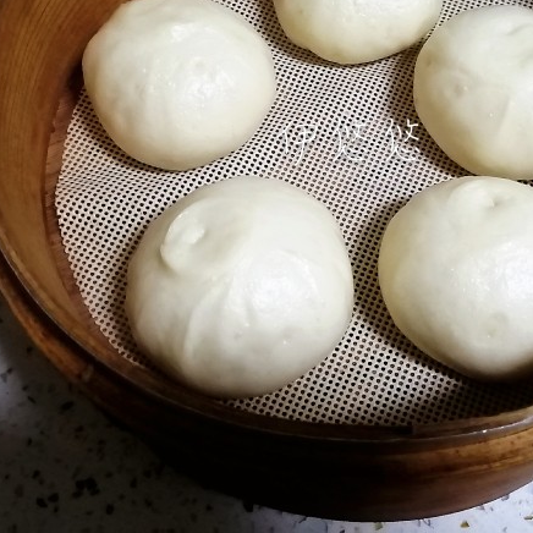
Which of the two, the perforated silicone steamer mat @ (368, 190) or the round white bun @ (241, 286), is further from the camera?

the perforated silicone steamer mat

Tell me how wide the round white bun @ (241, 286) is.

83 millimeters

